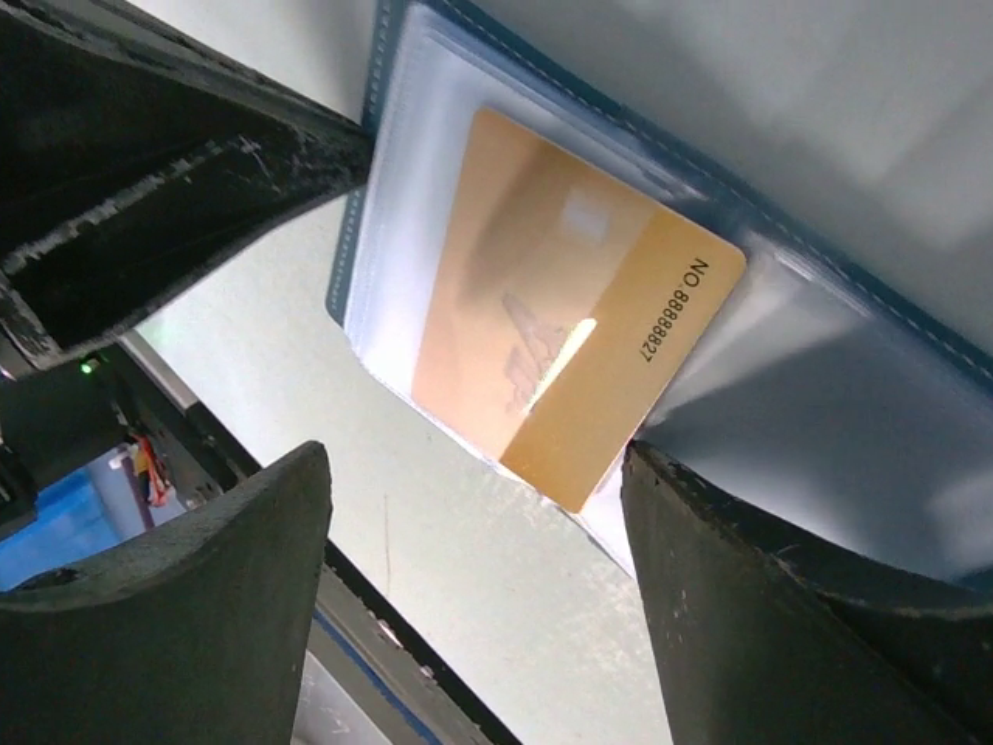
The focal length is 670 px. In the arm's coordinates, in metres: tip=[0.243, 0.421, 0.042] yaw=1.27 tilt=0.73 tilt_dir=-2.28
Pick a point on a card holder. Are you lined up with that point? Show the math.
Card holder: at (837, 410)
Going straight down, the gripper lands at: (516, 419)
Gap right in the picture ≈ 0.063 m
Gap up in the picture ≈ 0.031 m
Picture right, in the arm's axes = (cos(yaw), sin(yaw)) = (cos(1.27), sin(1.27)) = (0.296, 0.955)
Picture up, in the arm's axes = (-sin(yaw), cos(yaw)) = (-0.955, 0.296)
Move = gap right × picture right + gap up × picture up = 0.063 × (0.296, 0.955) + 0.031 × (-0.955, 0.296) = (-0.011, 0.069) m
Goal = tip + move = (0.243, 0.421) + (-0.011, 0.069) = (0.232, 0.490) m
Distance to move = √((-0.011)² + 0.069²) = 0.070 m
Lined up (within 0.02 m)? 0.070 ≥ 0.02, so no
